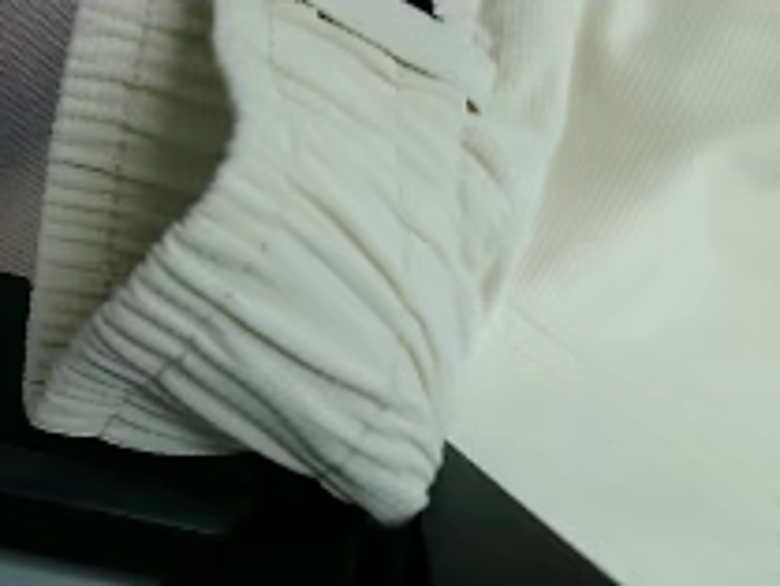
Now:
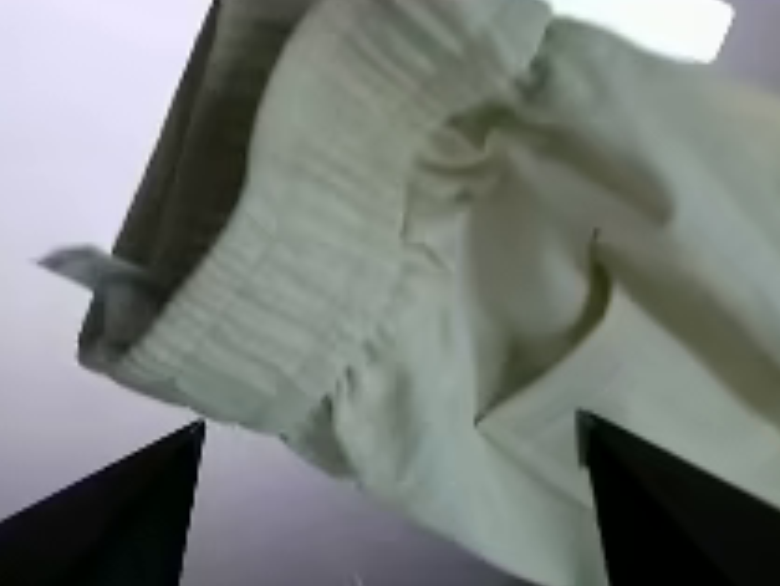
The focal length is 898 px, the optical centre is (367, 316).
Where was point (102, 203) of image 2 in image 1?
out of view
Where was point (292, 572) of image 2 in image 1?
out of view
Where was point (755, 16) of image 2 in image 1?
out of view
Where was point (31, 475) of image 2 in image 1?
out of view
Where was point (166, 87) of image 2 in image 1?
out of view
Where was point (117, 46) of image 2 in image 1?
out of view
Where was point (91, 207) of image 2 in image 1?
out of view
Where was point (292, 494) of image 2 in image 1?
out of view
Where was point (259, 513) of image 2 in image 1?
out of view
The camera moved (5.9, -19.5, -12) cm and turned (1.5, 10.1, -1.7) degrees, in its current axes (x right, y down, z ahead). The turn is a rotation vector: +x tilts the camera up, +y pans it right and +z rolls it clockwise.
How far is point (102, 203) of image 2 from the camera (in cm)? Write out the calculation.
Match in image 1: out of view, so can't triangulate
Depth by eye ~ 27.4 cm
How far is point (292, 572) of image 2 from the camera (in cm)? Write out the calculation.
Match in image 1: out of view, so can't triangulate
Depth by eye ~ 32.5 cm
